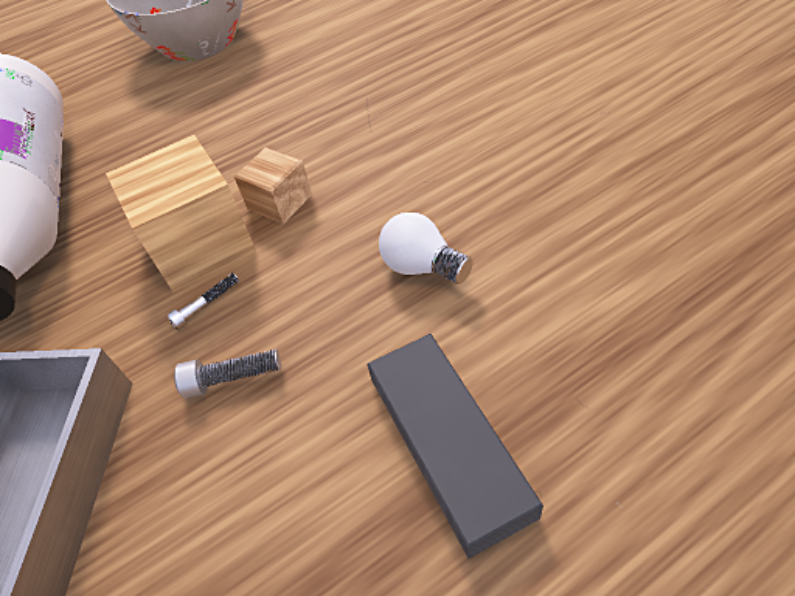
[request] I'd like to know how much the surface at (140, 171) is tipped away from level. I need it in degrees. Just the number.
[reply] 0
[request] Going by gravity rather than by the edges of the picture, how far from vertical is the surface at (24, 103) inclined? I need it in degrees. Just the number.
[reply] 38
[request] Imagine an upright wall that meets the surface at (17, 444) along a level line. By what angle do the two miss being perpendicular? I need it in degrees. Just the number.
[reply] 0
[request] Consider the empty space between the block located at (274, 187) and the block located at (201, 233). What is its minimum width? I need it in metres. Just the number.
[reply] 0.008
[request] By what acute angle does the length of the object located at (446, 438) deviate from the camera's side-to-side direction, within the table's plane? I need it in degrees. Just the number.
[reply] 64
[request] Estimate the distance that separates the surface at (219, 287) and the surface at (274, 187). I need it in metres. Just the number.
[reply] 0.058
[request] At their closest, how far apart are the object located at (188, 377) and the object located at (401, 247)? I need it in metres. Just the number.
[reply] 0.064
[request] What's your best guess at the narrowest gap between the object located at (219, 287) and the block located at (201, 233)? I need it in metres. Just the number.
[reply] 0.012
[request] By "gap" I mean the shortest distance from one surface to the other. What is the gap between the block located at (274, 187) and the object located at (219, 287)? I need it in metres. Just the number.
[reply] 0.041
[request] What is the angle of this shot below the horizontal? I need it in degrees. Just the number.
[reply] 52
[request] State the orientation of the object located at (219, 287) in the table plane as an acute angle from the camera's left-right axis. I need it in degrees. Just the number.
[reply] 44
